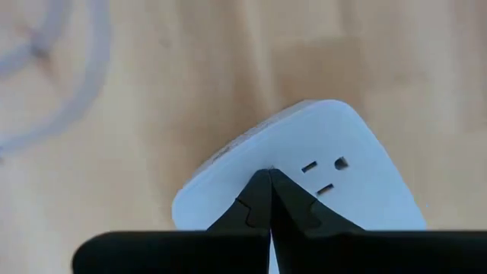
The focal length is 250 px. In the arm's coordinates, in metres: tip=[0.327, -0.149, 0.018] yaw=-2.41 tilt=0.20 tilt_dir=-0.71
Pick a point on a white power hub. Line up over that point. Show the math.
White power hub: at (251, 148)
Spot straight below the gripper: (264, 158)
Offset right in the picture ≈ -0.007 m
Offset up in the picture ≈ 0.014 m
Picture right, in the arm's axes = (cos(yaw), sin(yaw)) = (cos(-2.41), sin(-2.41)) = (-0.744, -0.668)
Picture up, in the arm's axes = (-sin(yaw), cos(yaw)) = (0.668, -0.744)
Move = offset right × picture right + offset up × picture up = -0.007 × (-0.744, -0.668) + 0.014 × (0.668, -0.744) = (0.015, -0.006) m
Goal = tip + move = (0.327, -0.149) + (0.015, -0.006) = (0.342, -0.155) m
Distance to move = √(0.015² + (-0.006)²) = 0.016 m
Lined up before the move (within 0.02 m)? 0.016 < 0.02, so yes
